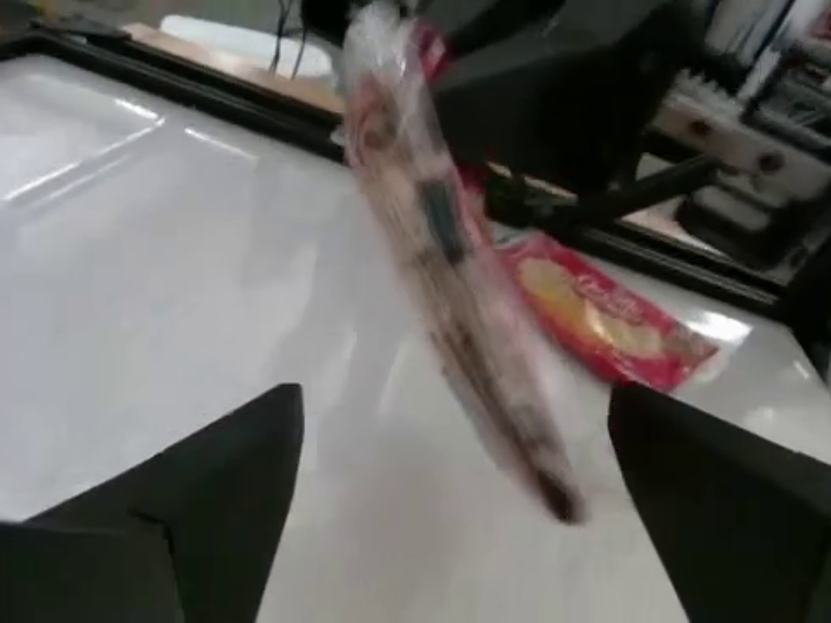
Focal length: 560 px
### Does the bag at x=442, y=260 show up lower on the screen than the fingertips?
no

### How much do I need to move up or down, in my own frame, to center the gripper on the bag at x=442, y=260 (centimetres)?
2.9 up

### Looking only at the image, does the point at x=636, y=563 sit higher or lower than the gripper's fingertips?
lower

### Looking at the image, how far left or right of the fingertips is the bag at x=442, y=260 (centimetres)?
0.3 left

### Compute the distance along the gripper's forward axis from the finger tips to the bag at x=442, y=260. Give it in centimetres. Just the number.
0.6

